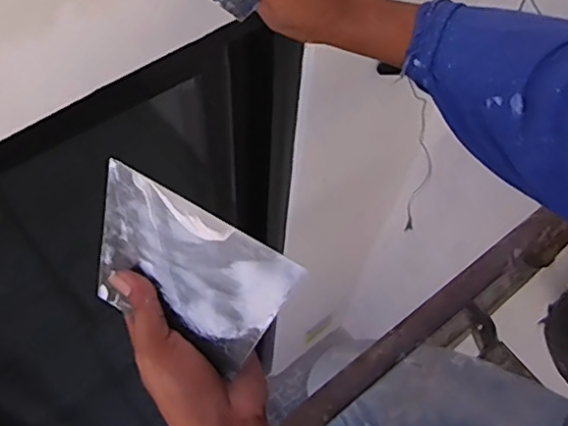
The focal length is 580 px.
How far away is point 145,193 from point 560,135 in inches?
11.06

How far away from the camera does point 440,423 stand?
57.6 cm

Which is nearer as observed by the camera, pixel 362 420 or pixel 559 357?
pixel 362 420

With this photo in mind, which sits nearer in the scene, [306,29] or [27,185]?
[306,29]

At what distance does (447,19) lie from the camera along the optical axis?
1.581 feet

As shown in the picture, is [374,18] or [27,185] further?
[27,185]

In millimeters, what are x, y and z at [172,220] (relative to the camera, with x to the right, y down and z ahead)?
(-72, 5, 376)

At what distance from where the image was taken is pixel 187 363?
36.8 centimetres

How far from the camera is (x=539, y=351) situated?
4.499 ft

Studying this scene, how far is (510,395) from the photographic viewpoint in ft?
1.891

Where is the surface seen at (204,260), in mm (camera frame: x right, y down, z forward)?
(-50, 30, 371)

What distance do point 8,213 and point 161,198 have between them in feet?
4.421

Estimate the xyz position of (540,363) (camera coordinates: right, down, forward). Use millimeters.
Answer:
(602, 353, 1365)

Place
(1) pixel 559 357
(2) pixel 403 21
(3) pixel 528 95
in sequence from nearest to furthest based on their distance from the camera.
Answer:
(3) pixel 528 95
(2) pixel 403 21
(1) pixel 559 357

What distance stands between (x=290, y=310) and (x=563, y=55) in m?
1.953

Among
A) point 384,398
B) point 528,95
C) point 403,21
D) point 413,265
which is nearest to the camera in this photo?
point 528,95

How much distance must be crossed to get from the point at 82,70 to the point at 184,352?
1.153 ft

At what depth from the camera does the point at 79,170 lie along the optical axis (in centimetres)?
165.3

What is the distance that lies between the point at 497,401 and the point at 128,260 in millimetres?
394

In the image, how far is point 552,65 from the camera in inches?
15.68

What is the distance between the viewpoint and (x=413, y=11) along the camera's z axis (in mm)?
524

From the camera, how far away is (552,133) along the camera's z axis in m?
0.404

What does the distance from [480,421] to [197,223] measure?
1.231ft
